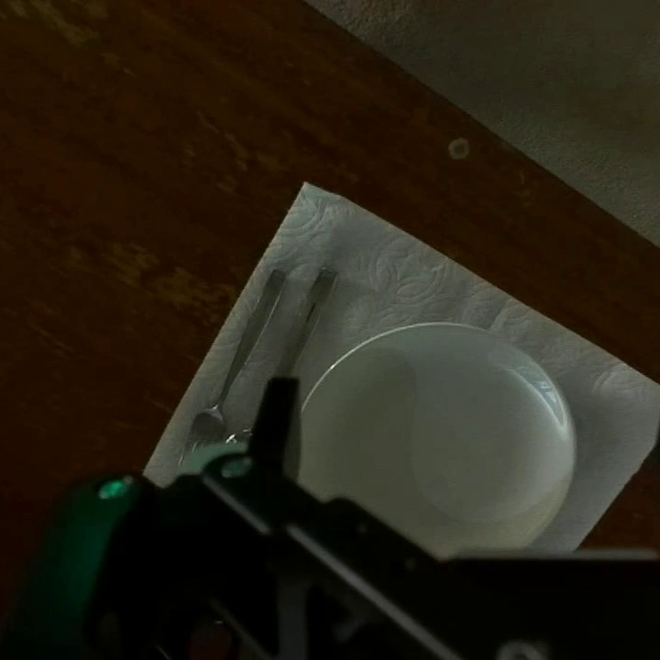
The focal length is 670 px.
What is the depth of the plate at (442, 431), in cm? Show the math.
Real size ≈ 22.1 cm
Opposite edges: (325, 374), (566, 494)
Apparent size = √((566 - 325)² + (494 - 374)²) = 269 px
Distance from the camera = focal length × real size / apparent size = 670 × 22.1 / 269 = 55.0 cm
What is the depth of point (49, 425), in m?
0.547
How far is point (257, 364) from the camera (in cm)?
52.8
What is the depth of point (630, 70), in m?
1.180
